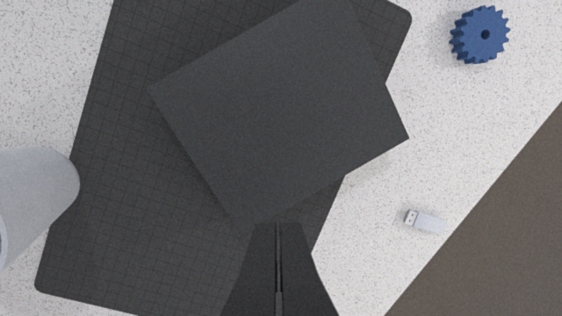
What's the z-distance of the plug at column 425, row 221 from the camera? 30.1 centimeters
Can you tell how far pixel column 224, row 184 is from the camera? 23.0 centimeters
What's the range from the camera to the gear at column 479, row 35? 26.1 centimeters
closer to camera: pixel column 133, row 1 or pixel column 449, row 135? pixel column 133, row 1
